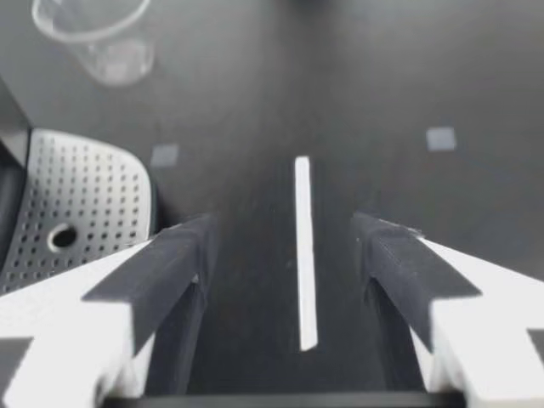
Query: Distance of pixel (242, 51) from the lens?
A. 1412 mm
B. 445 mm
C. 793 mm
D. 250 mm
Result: B
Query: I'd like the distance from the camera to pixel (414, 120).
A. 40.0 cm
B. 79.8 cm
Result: A
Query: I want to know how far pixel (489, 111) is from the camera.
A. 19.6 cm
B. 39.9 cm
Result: B
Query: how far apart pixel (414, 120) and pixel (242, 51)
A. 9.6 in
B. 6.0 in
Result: B
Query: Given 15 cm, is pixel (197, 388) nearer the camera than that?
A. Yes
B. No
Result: B
